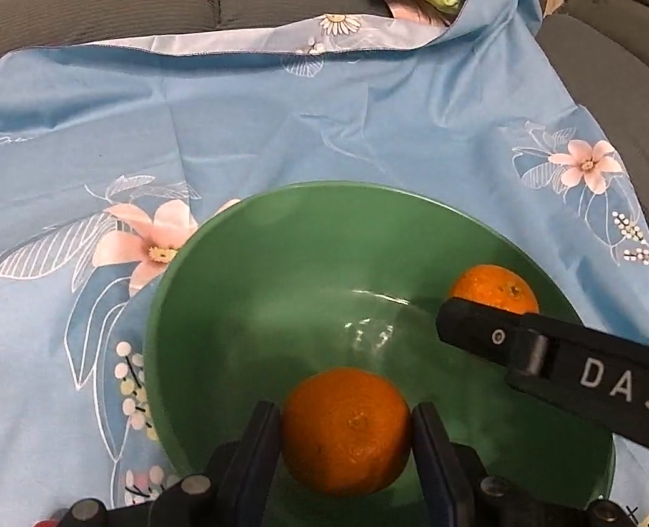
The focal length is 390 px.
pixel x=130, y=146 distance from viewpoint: 34.2 centimeters
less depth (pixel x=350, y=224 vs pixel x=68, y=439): Pixel x=68, y=439
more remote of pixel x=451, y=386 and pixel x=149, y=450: Pixel x=451, y=386
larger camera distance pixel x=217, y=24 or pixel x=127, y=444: Pixel x=217, y=24
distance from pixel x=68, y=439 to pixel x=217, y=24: 51.1 centimeters
